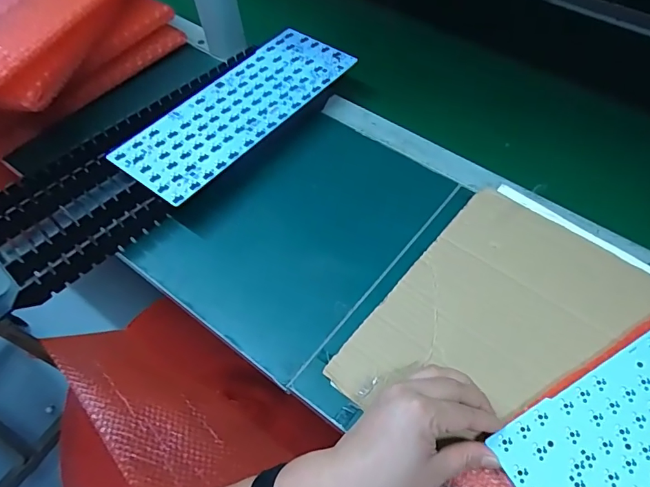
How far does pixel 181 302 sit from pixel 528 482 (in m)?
0.349

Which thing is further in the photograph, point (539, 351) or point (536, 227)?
point (536, 227)

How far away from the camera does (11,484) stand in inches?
38.91

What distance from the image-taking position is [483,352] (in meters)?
0.400

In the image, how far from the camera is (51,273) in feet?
1.516

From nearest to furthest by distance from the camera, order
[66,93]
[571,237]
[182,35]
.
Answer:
[571,237], [66,93], [182,35]

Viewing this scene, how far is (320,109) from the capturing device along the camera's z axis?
1.998 feet

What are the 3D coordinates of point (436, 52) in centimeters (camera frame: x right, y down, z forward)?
(15.8, -26.6, 63.8)

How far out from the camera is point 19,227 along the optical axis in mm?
524

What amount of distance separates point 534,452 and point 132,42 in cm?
69.0

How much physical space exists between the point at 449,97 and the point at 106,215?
45.9cm

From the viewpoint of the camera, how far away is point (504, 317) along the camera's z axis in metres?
0.420

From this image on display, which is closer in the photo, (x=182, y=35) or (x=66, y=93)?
(x=66, y=93)

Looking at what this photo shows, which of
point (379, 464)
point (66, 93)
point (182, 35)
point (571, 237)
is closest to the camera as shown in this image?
point (379, 464)

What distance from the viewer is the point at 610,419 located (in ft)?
1.115

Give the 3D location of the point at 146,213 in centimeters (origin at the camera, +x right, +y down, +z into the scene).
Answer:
(-19.2, -3.2, 51.1)

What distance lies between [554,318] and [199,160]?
0.410 meters

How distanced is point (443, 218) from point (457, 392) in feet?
0.692

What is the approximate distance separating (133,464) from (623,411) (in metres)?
0.638

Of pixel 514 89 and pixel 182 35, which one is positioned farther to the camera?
pixel 182 35

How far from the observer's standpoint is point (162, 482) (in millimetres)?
633

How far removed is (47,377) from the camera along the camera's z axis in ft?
4.574

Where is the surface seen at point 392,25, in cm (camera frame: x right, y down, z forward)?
(10.2, -31.8, 67.7)
